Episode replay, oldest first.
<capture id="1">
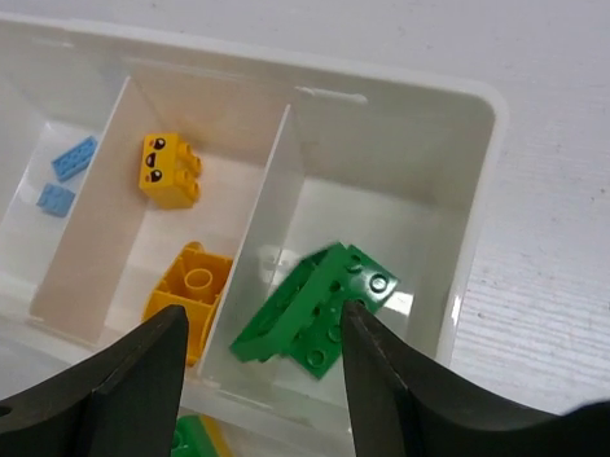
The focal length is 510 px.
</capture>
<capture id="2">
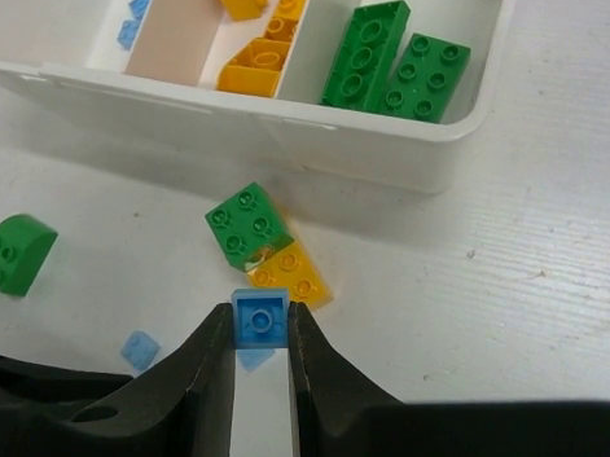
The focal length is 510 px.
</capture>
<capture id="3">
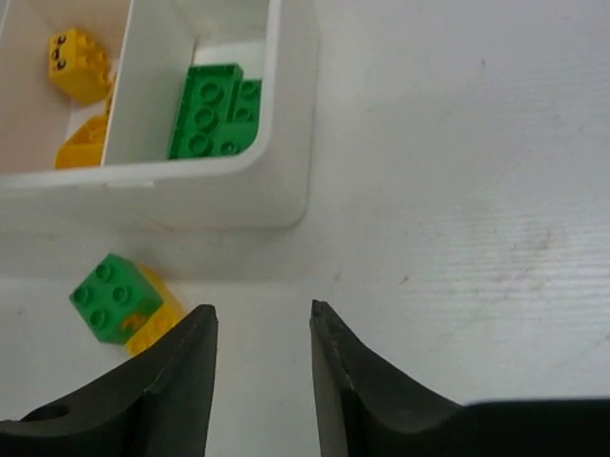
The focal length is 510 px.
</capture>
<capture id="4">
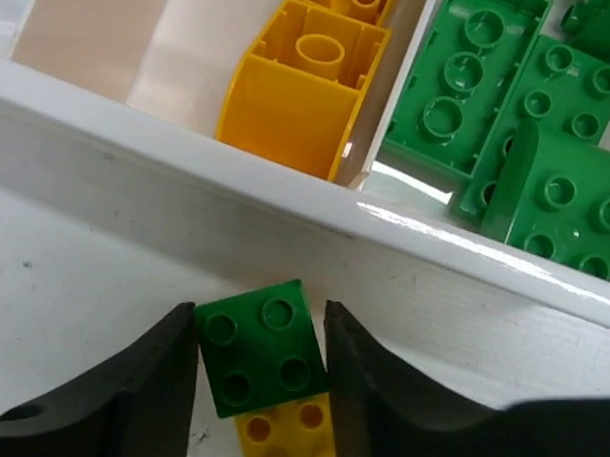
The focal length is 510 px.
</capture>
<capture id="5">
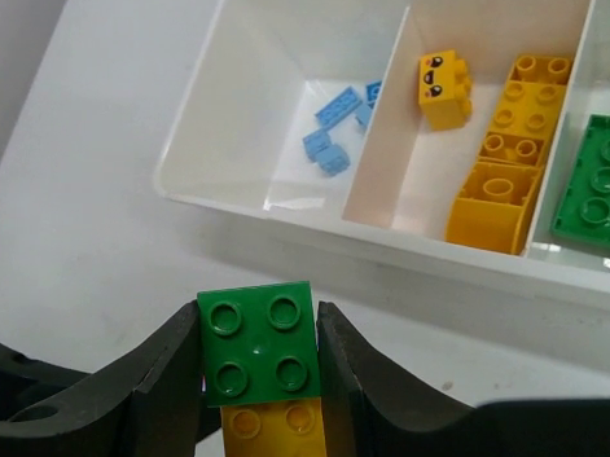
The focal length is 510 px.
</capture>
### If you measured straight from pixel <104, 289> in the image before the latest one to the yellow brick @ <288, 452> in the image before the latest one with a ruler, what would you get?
86 millimetres

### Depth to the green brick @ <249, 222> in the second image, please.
249 millimetres

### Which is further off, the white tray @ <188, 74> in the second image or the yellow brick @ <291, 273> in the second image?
The white tray

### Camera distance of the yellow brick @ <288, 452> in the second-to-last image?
141 millimetres

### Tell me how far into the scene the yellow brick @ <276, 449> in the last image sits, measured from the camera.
145 millimetres

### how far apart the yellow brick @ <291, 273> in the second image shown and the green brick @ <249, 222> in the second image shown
34 millimetres

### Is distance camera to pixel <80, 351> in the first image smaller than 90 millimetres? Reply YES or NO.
NO

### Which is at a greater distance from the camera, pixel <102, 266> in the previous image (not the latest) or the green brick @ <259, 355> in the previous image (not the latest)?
Pixel <102, 266> in the previous image (not the latest)

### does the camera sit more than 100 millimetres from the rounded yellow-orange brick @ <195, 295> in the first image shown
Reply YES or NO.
YES

